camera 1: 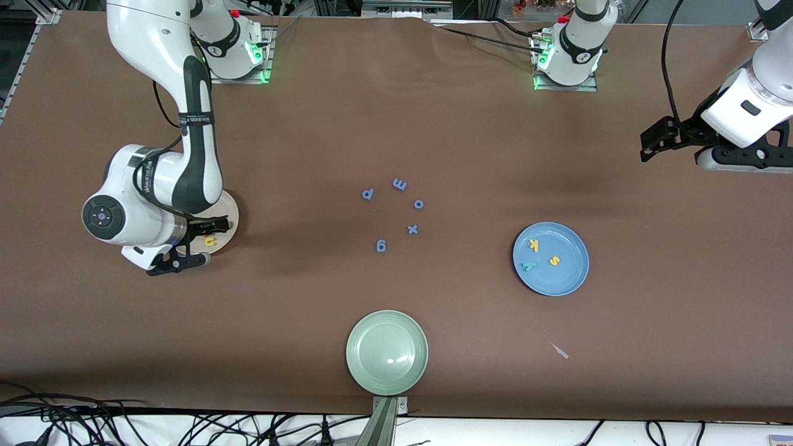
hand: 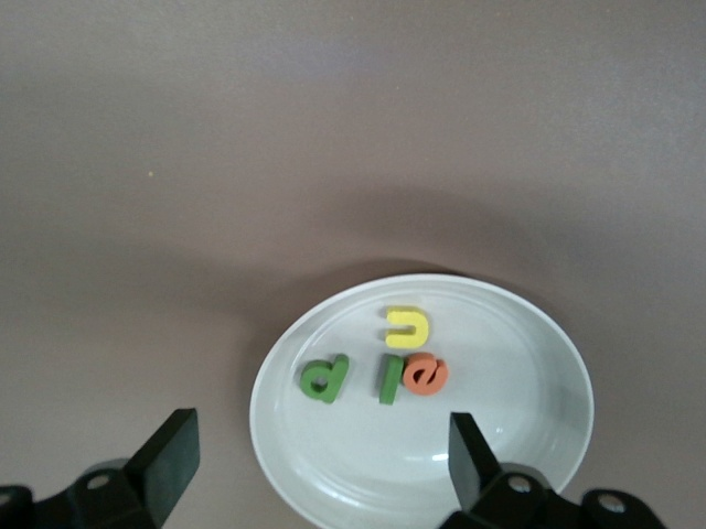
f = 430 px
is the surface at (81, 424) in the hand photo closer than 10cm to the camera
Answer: no
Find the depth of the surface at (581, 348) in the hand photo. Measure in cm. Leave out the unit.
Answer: 25.2
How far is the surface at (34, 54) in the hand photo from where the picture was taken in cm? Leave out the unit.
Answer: 20.7
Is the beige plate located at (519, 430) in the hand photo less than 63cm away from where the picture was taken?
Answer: yes
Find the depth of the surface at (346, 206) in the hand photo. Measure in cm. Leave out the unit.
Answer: 22.8
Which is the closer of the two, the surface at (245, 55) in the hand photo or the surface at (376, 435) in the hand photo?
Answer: surface at (245, 55) in the hand photo
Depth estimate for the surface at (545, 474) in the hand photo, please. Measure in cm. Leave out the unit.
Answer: 26.3
